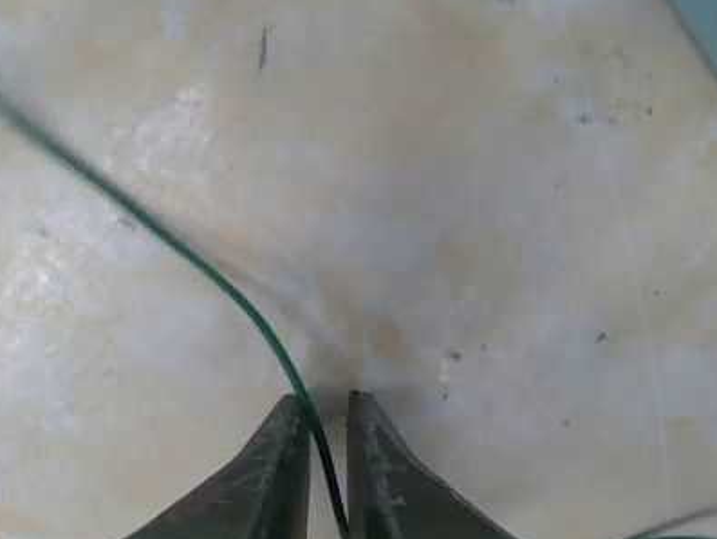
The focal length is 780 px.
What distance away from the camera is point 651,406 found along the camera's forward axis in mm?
156

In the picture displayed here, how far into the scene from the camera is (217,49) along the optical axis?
5.50 inches

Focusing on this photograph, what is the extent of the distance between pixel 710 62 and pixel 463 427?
3.25 inches

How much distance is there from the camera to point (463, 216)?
5.80 inches

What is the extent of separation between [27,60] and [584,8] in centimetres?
9.9

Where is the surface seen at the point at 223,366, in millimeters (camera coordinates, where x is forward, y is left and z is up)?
(149, 26, -19)

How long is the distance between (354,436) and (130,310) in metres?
0.049

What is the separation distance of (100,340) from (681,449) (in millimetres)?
118

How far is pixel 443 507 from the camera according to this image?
0.091 metres

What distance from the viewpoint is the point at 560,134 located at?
0.146 meters

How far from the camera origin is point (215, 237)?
0.475 ft

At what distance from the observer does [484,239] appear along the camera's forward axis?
0.487 feet

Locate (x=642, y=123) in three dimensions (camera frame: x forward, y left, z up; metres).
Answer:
(0.147, -0.053, 0.027)

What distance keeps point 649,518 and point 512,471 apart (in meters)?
0.032

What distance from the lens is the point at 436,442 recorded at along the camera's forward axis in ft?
0.506

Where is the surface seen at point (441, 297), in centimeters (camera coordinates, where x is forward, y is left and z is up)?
(15.0, -1.6, -0.5)

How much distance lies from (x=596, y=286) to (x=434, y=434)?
43mm

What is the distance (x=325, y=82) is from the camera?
0.465ft
